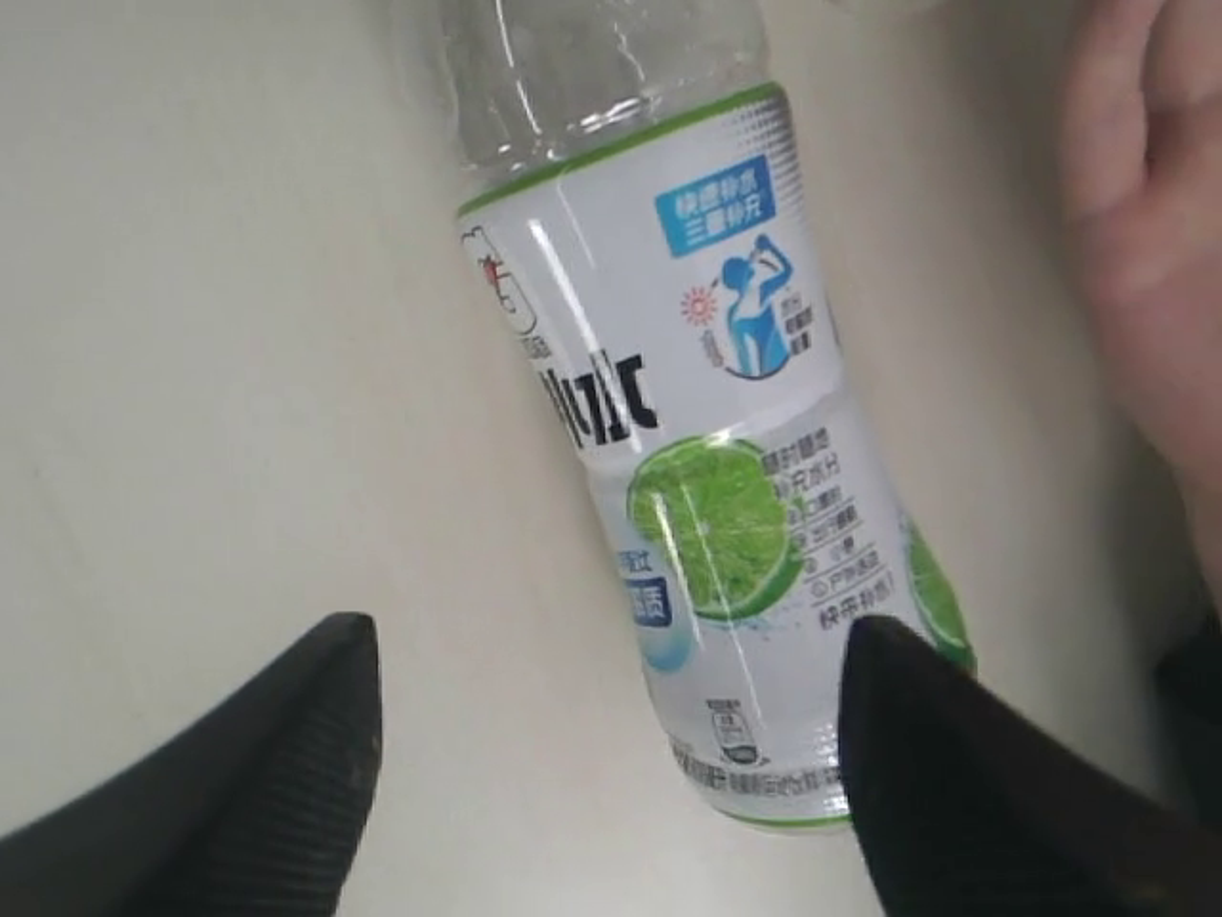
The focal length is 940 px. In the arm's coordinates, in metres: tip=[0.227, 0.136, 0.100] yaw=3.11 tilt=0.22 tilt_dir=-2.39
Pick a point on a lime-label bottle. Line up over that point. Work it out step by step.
Lime-label bottle: pixel (707, 478)
Spot straight below the gripper: (534, 462)
Gap right in the picture ≈ 0.027 m
Gap up in the picture ≈ 0.012 m
Picture right, in the arm's axes = (cos(yaw), sin(yaw)) = (cos(3.11), sin(3.11)) = (-1.000, 0.032)
Picture up, in the arm's axes = (-sin(yaw), cos(yaw)) = (-0.032, -1.000)
Move = gap right × picture right + gap up × picture up = 0.027 × (-1.000, 0.032) + 0.012 × (-0.032, -1.000) = (-0.027, -0.011) m
Target = tip + move = (0.227, 0.136) + (-0.027, -0.011) = (0.200, 0.125) m
Distance to move = √((-0.027)² + (-0.011)²) = 0.029 m
Lined up before the move (within 0.02 m)? 0.029 ≥ 0.02, so no
